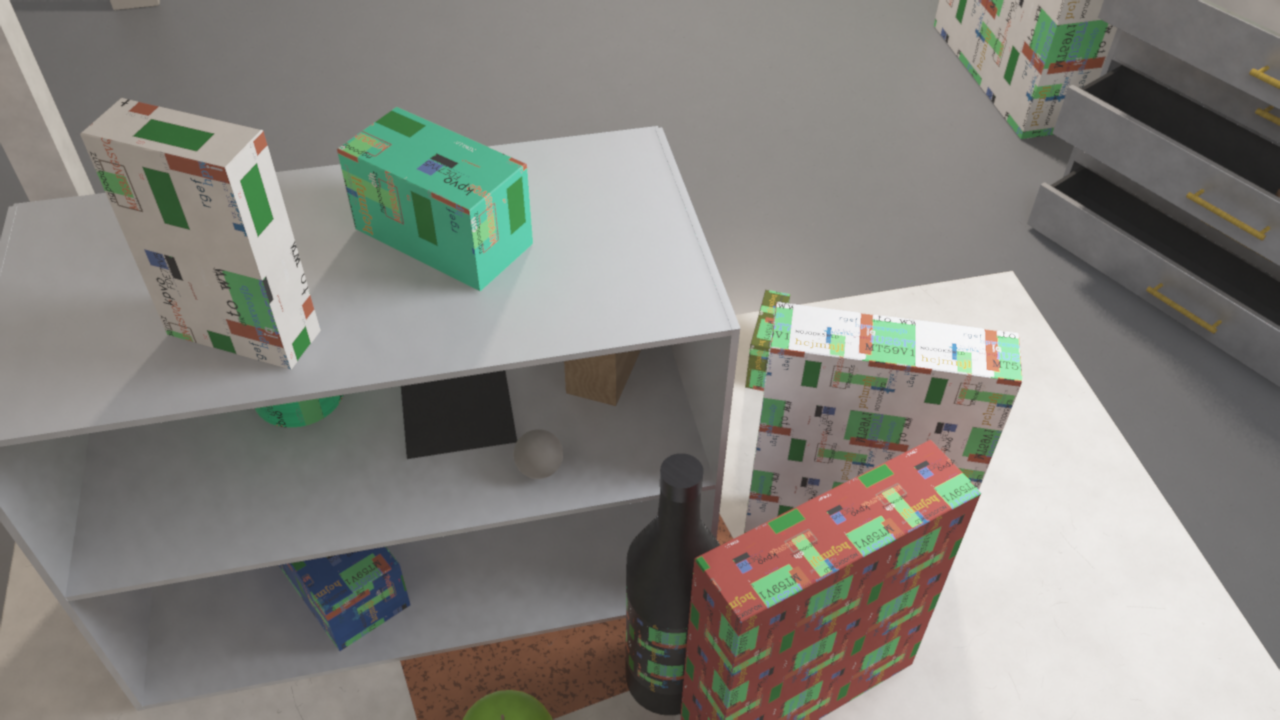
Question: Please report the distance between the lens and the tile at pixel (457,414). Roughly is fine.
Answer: Maybe 944mm.

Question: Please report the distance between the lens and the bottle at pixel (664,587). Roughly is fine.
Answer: Maybe 821mm.

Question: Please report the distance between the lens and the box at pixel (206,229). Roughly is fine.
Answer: Maybe 659mm.

